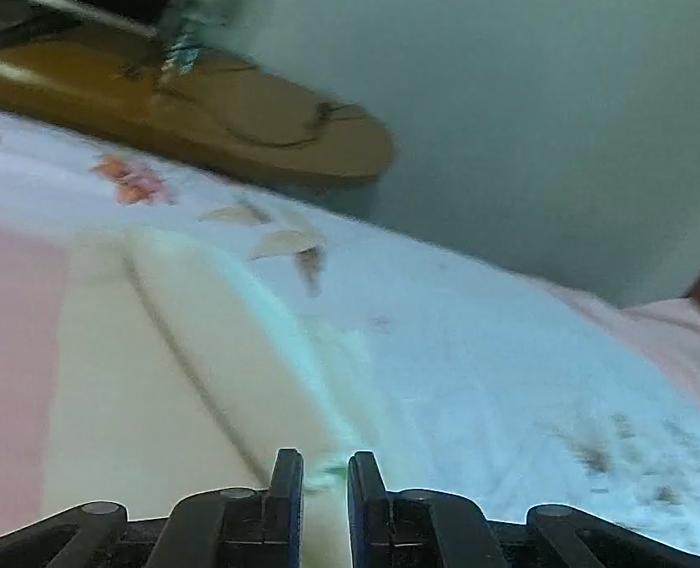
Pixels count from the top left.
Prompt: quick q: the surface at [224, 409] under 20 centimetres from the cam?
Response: no

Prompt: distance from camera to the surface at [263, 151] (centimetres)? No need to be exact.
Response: roughly 84 centimetres

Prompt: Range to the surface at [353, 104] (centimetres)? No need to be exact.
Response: roughly 125 centimetres

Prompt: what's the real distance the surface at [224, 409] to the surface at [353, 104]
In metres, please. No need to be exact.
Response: roughly 1.05 metres

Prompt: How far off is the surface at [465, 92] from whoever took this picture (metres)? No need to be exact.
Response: roughly 1.29 metres

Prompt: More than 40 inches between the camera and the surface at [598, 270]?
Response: yes

